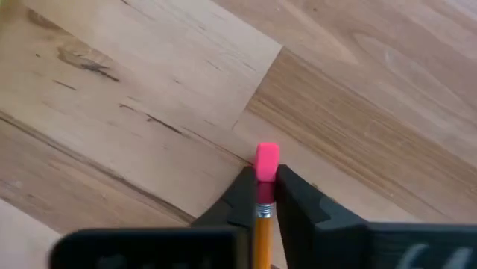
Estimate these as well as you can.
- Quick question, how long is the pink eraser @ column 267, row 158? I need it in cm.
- 1.5 cm
